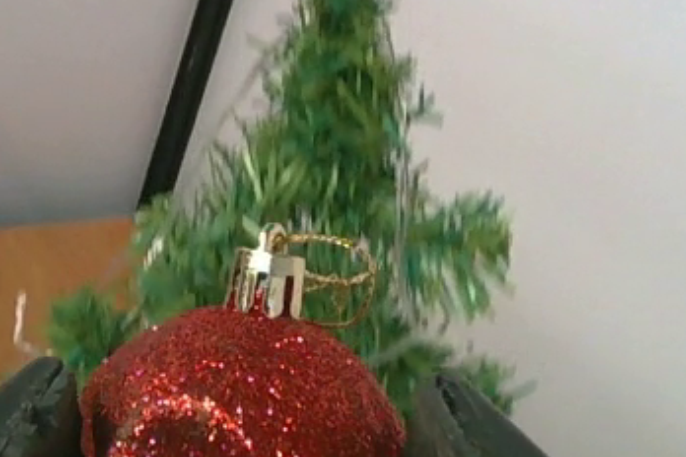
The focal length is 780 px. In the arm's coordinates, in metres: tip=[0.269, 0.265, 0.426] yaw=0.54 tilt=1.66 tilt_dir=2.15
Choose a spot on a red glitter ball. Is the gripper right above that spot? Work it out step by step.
Red glitter ball: at (245, 442)
Going straight down, the gripper lands at: (253, 394)
Offset right in the picture ≈ -0.001 m
Offset up in the picture ≈ -0.012 m
Picture right, in the arm's axes = (cos(yaw), sin(yaw)) = (cos(0.54), sin(0.54)) = (0.858, 0.514)
Picture up, in the arm's axes = (-sin(yaw), cos(yaw)) = (-0.514, 0.858)
Move = offset right × picture right + offset up × picture up = -0.001 × (0.858, 0.514) + (-0.012) × (-0.514, 0.858) = (0.005, -0.011) m
Target = tip + move = (0.269, 0.265) + (0.005, -0.011) = (0.274, 0.254) m
Length of the move = √(0.005² + (-0.011)²) = 0.012 m
Lined up (within 0.02 m)? 0.012 < 0.02, so yes
